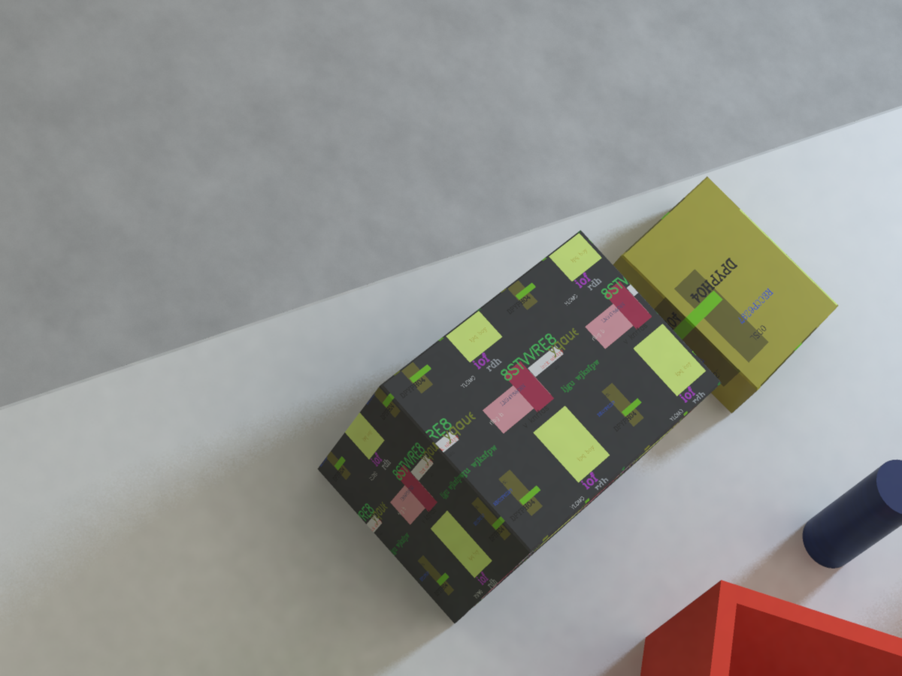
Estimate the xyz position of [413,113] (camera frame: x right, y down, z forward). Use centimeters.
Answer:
(-3.5, -20.9, 196.7)

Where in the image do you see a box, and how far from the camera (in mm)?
(725, 291), 998 mm

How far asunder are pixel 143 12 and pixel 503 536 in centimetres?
117.9

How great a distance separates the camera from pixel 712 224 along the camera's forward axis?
1.013m

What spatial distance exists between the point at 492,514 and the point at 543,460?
0.109 feet

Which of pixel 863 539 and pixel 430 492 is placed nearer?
pixel 430 492

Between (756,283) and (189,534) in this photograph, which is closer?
(189,534)

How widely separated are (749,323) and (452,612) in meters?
0.210

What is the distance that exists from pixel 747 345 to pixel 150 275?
0.901 m

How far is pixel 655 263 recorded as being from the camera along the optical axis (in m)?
0.991

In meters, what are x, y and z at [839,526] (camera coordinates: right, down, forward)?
(0.176, 0.086, 0.956)

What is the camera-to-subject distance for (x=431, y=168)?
194.6 cm

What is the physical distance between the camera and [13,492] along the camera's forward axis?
2.823ft

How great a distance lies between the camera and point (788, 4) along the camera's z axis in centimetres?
219.8

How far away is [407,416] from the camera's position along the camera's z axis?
83.8 centimetres

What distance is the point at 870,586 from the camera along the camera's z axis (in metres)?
0.985

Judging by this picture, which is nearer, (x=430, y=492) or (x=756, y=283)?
(x=430, y=492)

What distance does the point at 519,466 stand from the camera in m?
0.844
